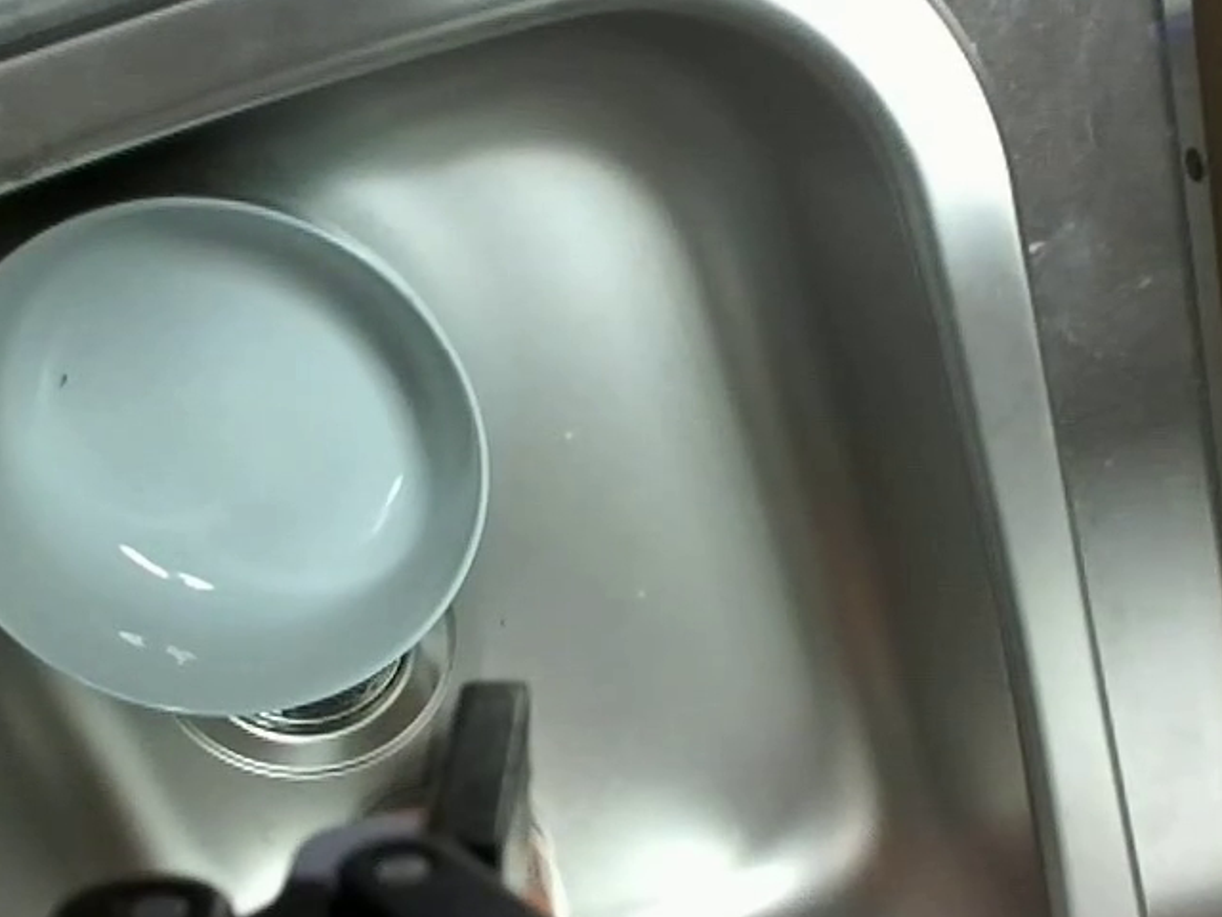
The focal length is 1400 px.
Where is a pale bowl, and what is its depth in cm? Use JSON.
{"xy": [199, 457], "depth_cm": 52.4}
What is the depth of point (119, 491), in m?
0.524
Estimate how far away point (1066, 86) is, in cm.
49.3
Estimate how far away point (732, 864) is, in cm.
61.8
